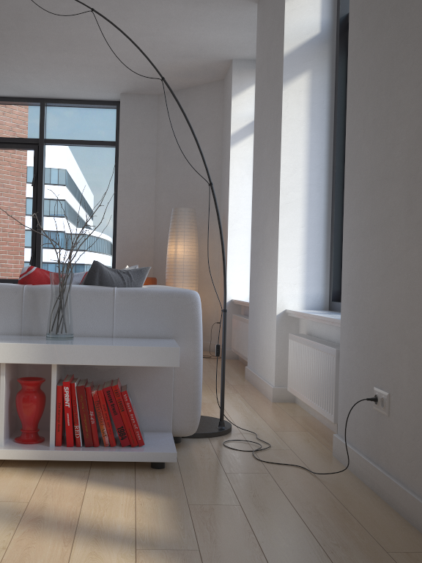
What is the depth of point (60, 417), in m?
2.70
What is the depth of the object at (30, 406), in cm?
271.3
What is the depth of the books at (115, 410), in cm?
273.8
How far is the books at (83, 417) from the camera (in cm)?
272.7
